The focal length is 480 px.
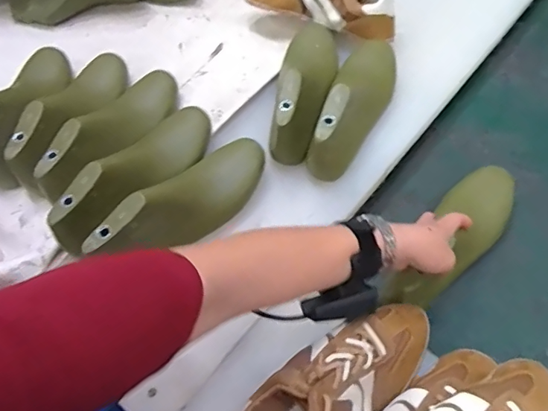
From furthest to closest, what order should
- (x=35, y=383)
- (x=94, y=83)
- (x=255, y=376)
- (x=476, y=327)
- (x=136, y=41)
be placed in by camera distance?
(x=136, y=41)
(x=94, y=83)
(x=476, y=327)
(x=255, y=376)
(x=35, y=383)

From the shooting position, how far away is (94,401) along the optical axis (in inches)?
11.49

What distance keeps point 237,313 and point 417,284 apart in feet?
0.789

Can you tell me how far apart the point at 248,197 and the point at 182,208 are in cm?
8.8

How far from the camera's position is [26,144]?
1.992 ft

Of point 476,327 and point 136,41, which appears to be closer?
point 476,327

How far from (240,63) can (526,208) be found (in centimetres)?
47.3

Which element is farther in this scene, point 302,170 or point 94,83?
point 94,83

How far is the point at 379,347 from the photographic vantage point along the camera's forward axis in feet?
1.548

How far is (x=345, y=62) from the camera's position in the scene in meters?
0.703

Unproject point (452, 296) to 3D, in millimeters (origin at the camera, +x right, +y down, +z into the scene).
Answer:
(220, 112, 582)

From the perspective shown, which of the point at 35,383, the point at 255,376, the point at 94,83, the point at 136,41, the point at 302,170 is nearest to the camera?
the point at 35,383

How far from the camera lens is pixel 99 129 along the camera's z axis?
639 millimetres

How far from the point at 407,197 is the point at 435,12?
0.356 metres

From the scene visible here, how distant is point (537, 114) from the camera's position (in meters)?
0.726

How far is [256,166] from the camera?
0.623 m

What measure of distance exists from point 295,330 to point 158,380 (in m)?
0.155

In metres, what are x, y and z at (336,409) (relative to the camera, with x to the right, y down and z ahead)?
(0.059, 0.190, 0.443)

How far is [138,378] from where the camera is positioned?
12.19 inches

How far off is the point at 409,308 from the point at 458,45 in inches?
18.46

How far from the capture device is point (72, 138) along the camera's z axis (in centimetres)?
59.2

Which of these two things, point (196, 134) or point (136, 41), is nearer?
point (196, 134)

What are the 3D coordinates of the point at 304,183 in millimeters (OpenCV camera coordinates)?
(41, -29, 636)
